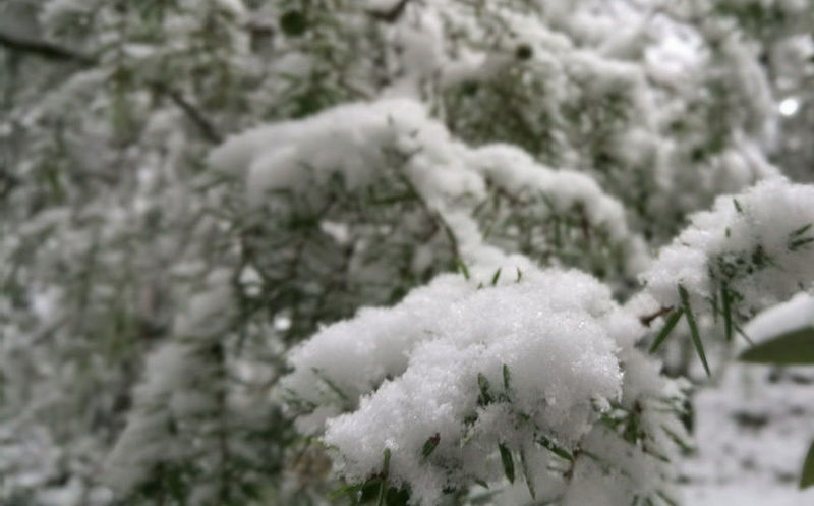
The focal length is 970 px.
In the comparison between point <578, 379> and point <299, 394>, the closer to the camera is point <578, 379>.
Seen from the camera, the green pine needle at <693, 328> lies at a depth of 197 mm.
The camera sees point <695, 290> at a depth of 203 mm.
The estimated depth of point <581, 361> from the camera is 192 mm.
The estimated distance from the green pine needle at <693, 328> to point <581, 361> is 25 mm.
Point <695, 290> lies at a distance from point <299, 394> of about 90 mm.
